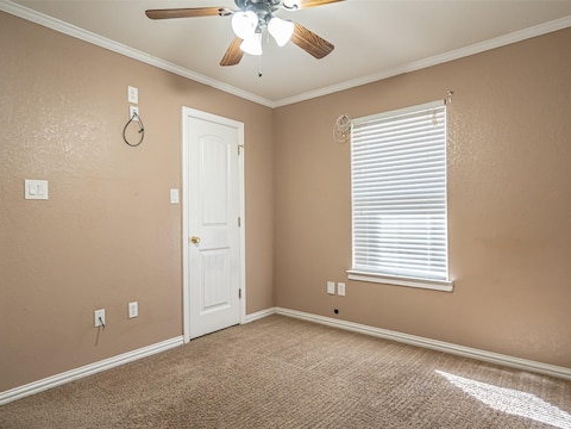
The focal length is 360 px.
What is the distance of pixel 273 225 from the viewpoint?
435 cm

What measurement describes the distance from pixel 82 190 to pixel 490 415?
3097 mm

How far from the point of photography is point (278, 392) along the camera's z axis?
238 centimetres

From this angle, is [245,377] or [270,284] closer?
[245,377]

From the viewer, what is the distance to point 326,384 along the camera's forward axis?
2.49m

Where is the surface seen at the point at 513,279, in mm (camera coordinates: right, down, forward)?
(1754, 500, 2753)

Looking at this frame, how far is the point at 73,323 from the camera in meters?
2.58

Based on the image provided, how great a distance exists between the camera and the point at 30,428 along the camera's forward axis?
78.0 inches

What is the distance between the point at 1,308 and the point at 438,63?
3.77 m

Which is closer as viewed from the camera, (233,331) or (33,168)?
(33,168)

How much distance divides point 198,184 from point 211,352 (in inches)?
61.5

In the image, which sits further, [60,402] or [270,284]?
[270,284]

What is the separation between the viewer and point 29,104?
7.80 feet

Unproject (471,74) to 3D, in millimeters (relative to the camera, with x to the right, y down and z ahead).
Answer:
(1533, -1151, 2942)

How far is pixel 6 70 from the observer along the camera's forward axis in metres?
2.27

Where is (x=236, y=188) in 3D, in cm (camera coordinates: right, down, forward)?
(-54, -28, 389)

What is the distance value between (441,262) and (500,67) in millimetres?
1635

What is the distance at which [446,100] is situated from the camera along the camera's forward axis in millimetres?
3067

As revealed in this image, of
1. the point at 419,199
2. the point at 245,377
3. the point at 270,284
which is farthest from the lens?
the point at 270,284

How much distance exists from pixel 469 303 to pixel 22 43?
12.5 ft

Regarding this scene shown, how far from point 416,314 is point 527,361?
85 cm

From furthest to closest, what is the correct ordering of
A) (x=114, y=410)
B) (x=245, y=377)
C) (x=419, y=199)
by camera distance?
(x=419, y=199), (x=245, y=377), (x=114, y=410)

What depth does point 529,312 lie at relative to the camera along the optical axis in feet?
8.80
